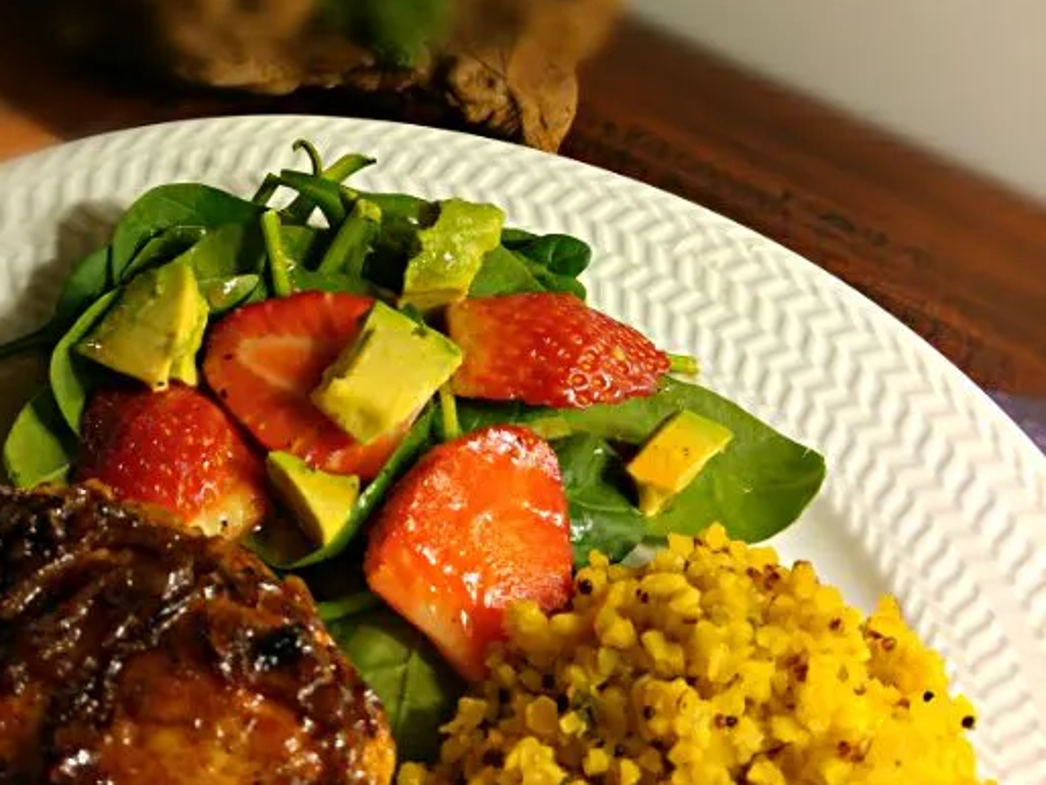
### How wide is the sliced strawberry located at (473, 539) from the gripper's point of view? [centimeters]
Maybe 3.3 centimeters.

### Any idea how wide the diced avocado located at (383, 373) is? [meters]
0.016 meters or so.

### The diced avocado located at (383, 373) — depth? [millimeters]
Looks like 400 millimeters.

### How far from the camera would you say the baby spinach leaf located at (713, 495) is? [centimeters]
It's 40.7 centimeters away.

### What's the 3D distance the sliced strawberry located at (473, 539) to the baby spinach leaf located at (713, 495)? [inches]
I'd say 1.7 inches.

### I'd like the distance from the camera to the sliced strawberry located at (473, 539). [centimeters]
The sliced strawberry located at (473, 539) sits about 39.3 centimeters away.

